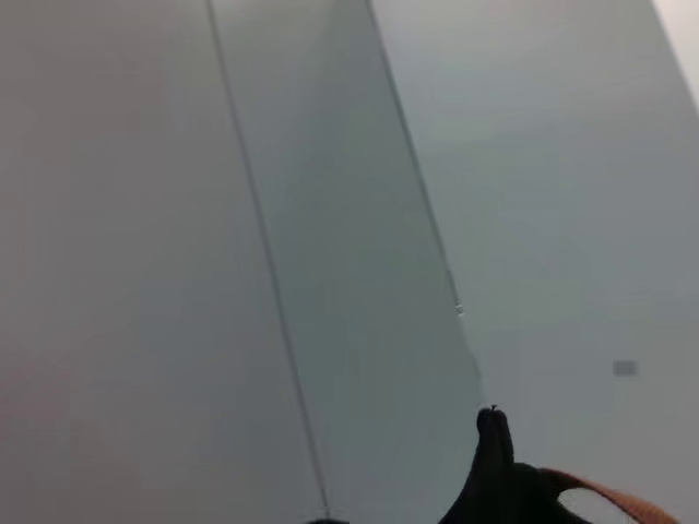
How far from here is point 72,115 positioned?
57.1cm

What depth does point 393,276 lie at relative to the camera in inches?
37.37

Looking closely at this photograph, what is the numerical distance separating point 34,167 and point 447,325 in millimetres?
641

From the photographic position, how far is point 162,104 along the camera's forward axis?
0.65 m

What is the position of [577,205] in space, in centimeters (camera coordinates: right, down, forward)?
(34.5, -8.8, 98.5)

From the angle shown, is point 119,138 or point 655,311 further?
point 655,311

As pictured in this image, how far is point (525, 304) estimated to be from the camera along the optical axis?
1.00 meters

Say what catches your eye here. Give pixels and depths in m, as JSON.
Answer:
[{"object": "grey panelled wall", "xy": [329, 218], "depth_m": 0.869}]

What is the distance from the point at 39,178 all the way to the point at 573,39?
814 millimetres

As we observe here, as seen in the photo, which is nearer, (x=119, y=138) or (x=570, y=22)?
(x=119, y=138)

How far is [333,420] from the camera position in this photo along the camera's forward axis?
761 mm

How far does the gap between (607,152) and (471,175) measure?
0.20 metres

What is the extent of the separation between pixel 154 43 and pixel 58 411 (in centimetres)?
37.4

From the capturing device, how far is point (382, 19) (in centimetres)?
115.5

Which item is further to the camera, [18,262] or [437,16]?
[437,16]

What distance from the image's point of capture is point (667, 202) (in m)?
0.94

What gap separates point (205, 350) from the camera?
634mm

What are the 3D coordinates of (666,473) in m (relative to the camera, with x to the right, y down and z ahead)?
(0.430, 0.276, 0.890)
